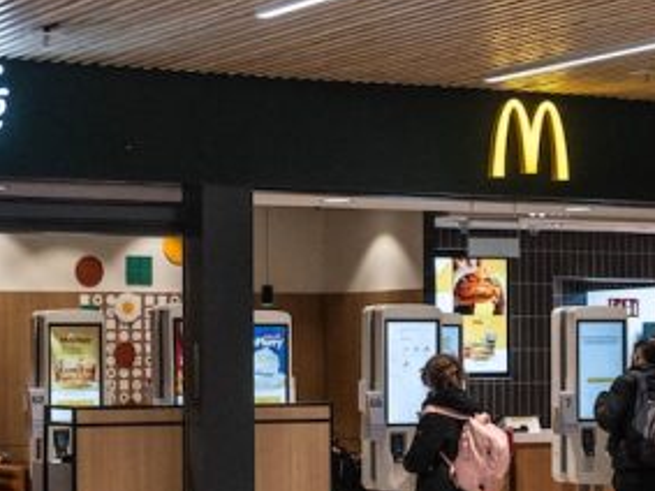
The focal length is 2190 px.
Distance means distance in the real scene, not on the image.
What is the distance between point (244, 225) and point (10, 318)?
7216mm

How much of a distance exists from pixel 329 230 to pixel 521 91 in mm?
7173

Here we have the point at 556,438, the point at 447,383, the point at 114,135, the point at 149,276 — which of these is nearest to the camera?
the point at 114,135

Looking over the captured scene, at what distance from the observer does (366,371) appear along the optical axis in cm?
1388

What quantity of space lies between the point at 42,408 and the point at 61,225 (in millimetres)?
1178

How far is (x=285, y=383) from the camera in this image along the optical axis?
39.5 ft

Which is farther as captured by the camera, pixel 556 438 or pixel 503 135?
pixel 556 438

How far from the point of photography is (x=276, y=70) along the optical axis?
10.2 metres

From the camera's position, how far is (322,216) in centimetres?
1829

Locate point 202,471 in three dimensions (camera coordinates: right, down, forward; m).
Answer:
(-0.58, 1.05, 10.16)

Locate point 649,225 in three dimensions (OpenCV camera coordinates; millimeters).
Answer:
(2772, -170, 18979)

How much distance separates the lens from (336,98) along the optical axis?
10655 millimetres

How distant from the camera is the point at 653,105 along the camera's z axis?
38.3 feet

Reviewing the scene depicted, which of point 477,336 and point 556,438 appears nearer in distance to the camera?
point 556,438

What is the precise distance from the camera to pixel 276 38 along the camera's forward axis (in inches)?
364

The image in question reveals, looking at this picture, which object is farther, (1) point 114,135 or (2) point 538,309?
(2) point 538,309

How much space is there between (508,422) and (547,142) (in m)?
6.57

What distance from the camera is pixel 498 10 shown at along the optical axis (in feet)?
28.1

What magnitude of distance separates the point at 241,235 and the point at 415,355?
12.7ft

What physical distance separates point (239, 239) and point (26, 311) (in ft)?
23.8

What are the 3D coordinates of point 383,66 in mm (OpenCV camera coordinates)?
(257, -830, 10153)

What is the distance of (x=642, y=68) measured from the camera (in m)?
10.3

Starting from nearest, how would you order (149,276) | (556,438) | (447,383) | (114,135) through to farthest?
(114,135) < (447,383) < (556,438) < (149,276)
